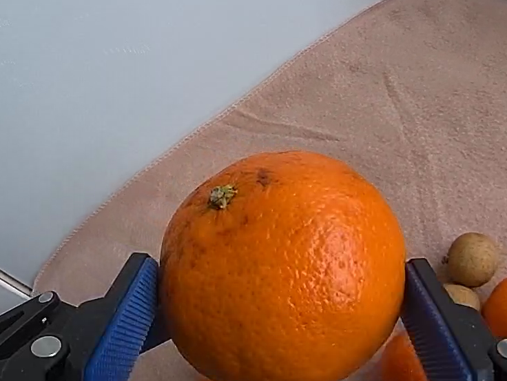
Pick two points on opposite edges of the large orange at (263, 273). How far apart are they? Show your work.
Actual size ≈ 6.3 cm
Edge pixels: (160, 273), (404, 273)
Size in pixels = 404 − 160 = 244 px
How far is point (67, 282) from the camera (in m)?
0.286
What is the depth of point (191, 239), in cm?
10.4
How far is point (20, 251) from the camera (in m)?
0.291
